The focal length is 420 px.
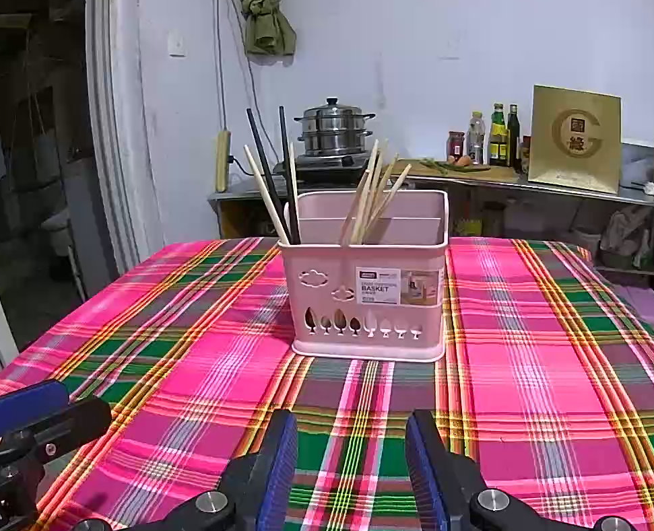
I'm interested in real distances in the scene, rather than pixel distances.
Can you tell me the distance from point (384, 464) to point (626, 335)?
1.001ft

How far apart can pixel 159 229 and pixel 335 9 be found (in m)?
1.202

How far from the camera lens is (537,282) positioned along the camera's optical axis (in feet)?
1.664

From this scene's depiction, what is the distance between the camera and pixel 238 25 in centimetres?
154.0

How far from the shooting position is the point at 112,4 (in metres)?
1.036

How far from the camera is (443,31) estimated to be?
1476 millimetres

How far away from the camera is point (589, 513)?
18.0cm

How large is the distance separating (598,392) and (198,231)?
1429 millimetres

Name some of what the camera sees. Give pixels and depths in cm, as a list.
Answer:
- tabletop (553, 406): 27.8 cm
- pink utensil basket (370, 289): 35.5 cm

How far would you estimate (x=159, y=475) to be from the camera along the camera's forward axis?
251mm

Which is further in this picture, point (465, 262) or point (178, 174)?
point (178, 174)

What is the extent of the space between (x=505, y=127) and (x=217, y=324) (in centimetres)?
144.1

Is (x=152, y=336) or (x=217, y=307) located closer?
(x=152, y=336)

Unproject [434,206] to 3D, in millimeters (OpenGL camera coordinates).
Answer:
(106, 61, -401)

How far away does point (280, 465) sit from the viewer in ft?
0.297

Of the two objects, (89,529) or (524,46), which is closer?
(89,529)

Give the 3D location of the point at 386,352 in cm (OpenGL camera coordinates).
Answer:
(5.5, -8.0, -37.1)

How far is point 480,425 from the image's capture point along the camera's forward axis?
0.273 metres
